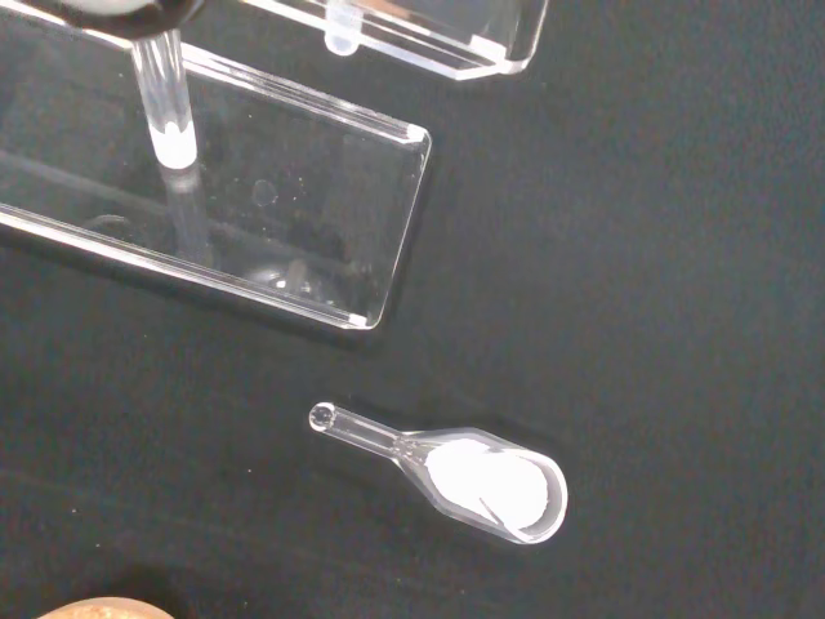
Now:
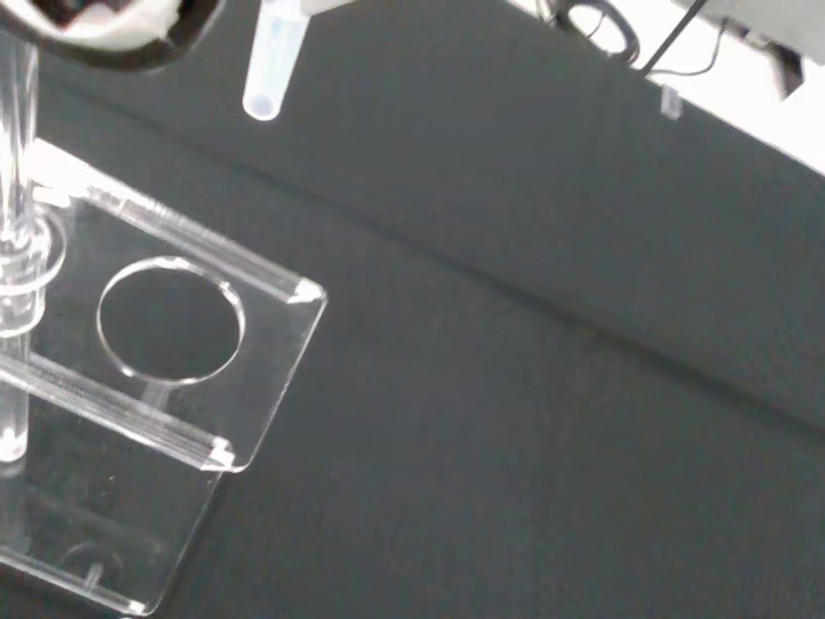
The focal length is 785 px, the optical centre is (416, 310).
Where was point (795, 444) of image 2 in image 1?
out of view
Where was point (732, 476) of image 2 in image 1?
out of view
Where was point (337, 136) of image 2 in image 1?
out of view
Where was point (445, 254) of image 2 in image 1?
out of view
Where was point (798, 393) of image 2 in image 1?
out of view
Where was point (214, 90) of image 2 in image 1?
out of view
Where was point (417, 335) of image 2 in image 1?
[661, 45]
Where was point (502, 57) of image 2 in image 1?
out of view
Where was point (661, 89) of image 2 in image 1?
out of view
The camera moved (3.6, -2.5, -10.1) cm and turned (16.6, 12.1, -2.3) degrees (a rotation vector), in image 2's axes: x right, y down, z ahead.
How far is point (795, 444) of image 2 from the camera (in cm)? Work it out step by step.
Same point in image 1: out of view, so can't triangulate
Estimated depth ≈ 63.8 cm
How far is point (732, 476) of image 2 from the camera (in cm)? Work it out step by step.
Same point in image 1: out of view, so can't triangulate
Estimated depth ≈ 59.3 cm
